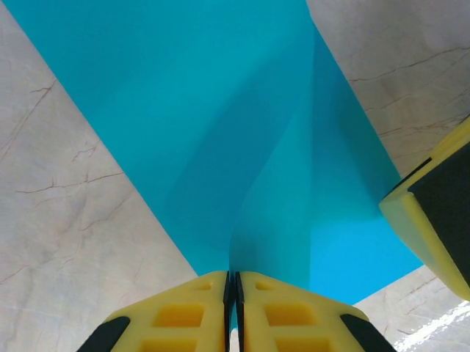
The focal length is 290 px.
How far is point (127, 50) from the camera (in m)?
0.112
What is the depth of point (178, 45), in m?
0.112
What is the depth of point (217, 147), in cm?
11.7
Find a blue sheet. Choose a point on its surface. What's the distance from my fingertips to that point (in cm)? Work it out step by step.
Where the fingertips would meet: pixel (233, 285), depth ≈ 9.3 cm
Blue sheet: pixel (221, 102), depth ≈ 11.5 cm
Forward = object depth - fingertip depth = 11.5 - 9.3 = 2.2 cm
Right of the fingertips ≈ -0.5 cm
Down from the fingertips ≈ -6.5 cm
Total distance = √(forward² + right² + down²) = √(2.2² + (-0.5)² + (-6.5)²) = 6.9 cm
